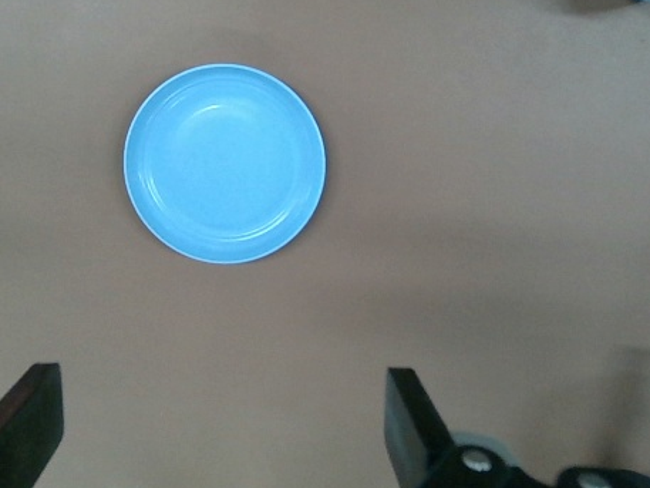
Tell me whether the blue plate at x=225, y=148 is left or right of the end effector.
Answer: Left.
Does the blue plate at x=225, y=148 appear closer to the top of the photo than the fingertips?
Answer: Yes.
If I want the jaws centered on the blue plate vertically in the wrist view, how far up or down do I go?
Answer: Up by 4.5 cm.
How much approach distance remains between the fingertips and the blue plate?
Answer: 40.2 cm.
